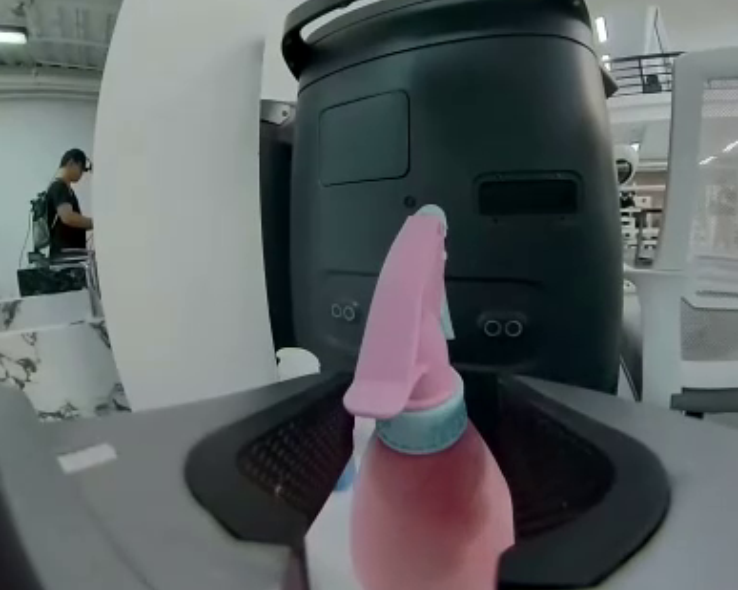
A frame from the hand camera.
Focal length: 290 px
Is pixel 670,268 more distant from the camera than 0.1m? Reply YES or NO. YES.
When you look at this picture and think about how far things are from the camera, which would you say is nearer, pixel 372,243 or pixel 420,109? pixel 420,109
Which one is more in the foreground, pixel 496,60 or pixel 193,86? pixel 496,60
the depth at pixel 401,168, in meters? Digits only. 0.344
